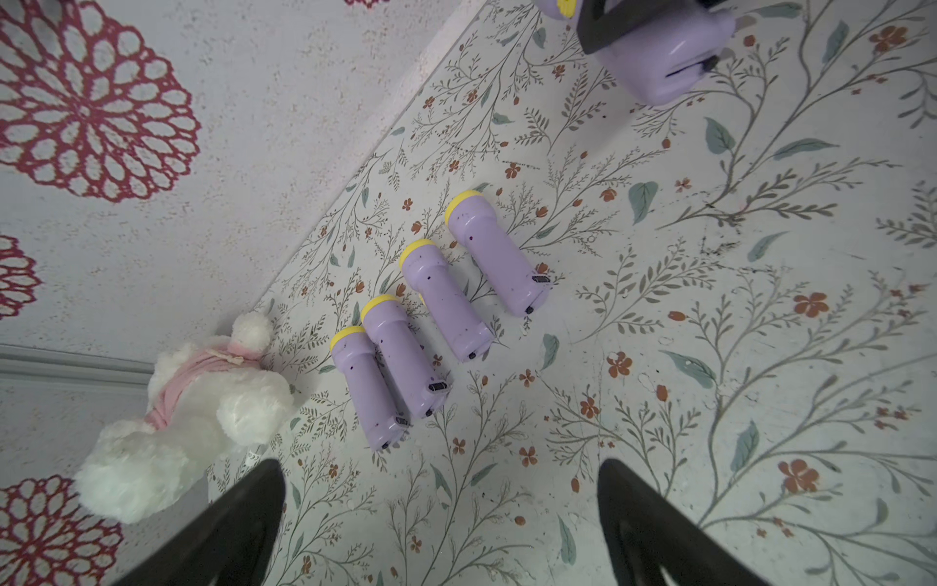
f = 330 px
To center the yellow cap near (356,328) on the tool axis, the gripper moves 3.9 inches left and 4.3 inches down.
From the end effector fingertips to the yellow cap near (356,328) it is 11.0 inches.
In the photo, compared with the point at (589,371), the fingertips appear lower.
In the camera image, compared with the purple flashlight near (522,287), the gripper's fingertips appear lower.
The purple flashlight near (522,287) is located 7.0 inches from the end effector's fingertips.
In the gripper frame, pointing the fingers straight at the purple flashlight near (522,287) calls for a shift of 2.3 inches right and 1.0 inches down.
